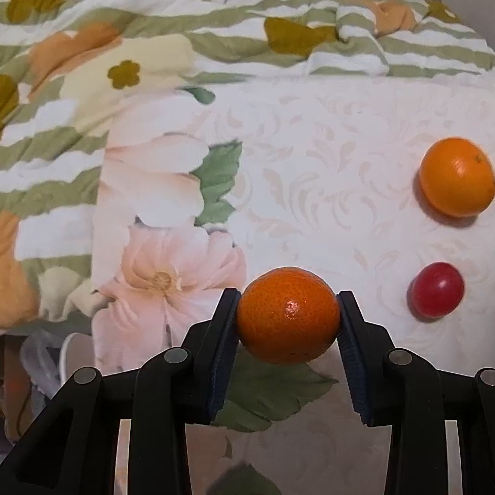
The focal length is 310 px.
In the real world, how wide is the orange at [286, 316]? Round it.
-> 3 centimetres
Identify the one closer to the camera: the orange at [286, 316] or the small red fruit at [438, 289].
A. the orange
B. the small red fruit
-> A
